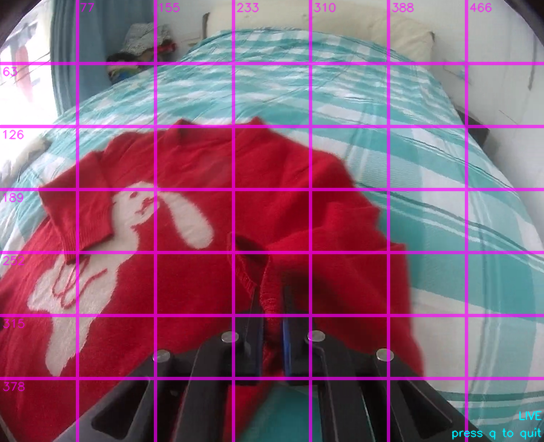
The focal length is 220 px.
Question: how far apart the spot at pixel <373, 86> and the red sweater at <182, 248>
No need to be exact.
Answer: 0.77 m

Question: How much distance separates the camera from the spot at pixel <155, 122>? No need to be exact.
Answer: 0.33 m

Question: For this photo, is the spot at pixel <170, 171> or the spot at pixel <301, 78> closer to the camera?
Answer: the spot at pixel <170, 171>

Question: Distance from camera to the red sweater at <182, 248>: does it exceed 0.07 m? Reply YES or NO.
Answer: YES

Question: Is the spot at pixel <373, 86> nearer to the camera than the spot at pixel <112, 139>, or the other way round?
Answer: the spot at pixel <112, 139>

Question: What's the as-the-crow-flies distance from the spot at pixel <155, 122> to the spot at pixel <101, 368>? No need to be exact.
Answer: 0.38 m

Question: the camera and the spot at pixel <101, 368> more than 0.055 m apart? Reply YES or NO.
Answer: YES

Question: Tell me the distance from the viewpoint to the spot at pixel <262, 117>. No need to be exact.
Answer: 0.30 m

